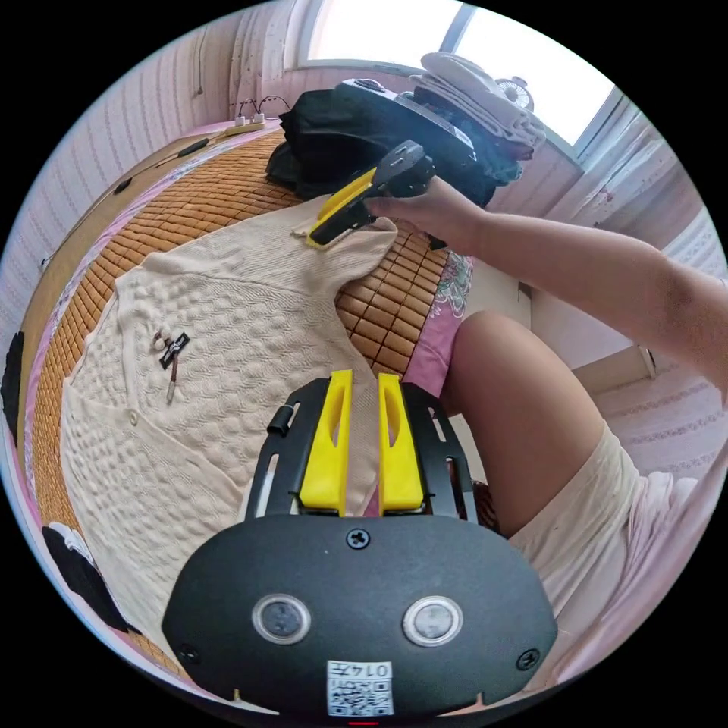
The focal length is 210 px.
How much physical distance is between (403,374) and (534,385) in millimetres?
177

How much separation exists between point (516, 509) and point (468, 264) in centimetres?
46.3

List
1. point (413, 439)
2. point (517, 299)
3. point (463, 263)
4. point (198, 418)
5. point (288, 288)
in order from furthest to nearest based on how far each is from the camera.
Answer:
point (517, 299), point (463, 263), point (288, 288), point (198, 418), point (413, 439)

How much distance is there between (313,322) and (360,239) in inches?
7.25

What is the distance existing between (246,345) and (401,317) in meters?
0.217

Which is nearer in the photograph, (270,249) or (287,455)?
(287,455)

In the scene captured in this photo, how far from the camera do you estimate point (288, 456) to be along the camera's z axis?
7.2cm

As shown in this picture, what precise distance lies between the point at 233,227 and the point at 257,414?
35.8 centimetres

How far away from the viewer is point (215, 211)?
1.029 ft

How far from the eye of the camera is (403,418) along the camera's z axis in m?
0.090

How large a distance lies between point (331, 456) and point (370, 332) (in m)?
0.228

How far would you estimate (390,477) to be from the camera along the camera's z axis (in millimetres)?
67

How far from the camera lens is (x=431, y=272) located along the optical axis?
343mm

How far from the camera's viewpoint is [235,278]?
0.267 meters

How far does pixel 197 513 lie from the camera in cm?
17.2

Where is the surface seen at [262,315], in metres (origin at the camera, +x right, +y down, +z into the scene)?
(-0.139, -0.076, 0.259)

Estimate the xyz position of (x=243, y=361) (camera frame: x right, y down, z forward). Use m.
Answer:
(-0.151, -0.013, 0.238)

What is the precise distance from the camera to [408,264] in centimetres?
33.8

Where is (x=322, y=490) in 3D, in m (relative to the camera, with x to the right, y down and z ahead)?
(-0.014, 0.039, 0.063)

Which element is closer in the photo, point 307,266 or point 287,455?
point 287,455

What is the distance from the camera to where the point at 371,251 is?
0.328 metres

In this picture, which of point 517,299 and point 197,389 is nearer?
point 197,389

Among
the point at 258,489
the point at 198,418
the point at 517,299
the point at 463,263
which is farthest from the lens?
the point at 517,299
